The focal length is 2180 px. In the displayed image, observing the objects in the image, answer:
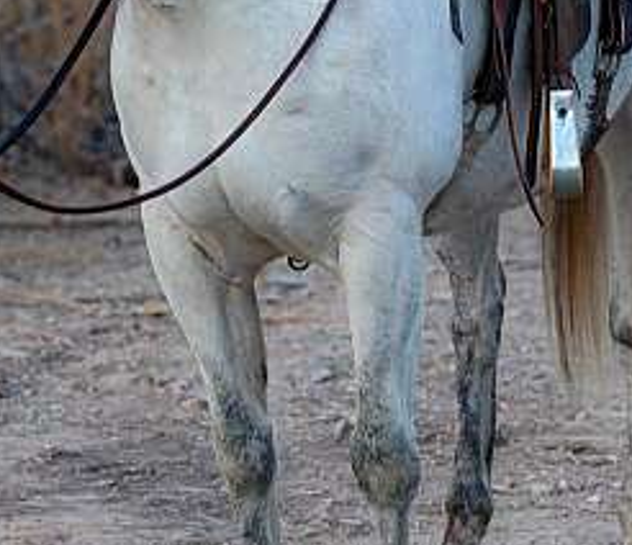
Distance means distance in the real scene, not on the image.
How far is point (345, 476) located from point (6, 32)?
4079mm

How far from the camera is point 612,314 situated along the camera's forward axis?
186 inches

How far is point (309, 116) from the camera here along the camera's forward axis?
343cm

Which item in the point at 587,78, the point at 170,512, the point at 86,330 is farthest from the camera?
the point at 86,330

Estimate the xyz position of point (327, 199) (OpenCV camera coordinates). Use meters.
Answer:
(0.02, -0.12, 3.48)

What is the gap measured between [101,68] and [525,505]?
13.1 feet

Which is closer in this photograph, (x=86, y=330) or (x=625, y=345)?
(x=625, y=345)

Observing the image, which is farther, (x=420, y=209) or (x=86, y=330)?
(x=86, y=330)

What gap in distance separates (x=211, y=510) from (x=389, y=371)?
5.11 feet

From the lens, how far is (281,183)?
11.3 ft

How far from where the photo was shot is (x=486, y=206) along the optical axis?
4150mm

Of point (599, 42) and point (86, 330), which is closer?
point (599, 42)

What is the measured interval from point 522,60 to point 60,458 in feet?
6.34

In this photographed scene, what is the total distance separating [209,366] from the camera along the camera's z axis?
375 centimetres

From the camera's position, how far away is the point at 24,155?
339 inches

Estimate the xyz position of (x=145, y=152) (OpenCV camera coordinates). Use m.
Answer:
(-0.28, -0.20, 3.59)

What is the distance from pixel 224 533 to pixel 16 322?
2.06 meters

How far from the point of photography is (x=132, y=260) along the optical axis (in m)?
7.64

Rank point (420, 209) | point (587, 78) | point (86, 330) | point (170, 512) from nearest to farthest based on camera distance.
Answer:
point (420, 209), point (587, 78), point (170, 512), point (86, 330)

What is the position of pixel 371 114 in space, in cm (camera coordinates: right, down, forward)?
(9, -25, 346)

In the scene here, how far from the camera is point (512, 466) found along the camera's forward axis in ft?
17.8

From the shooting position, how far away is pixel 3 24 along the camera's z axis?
8.75 meters

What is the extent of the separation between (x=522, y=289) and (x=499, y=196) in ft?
9.77
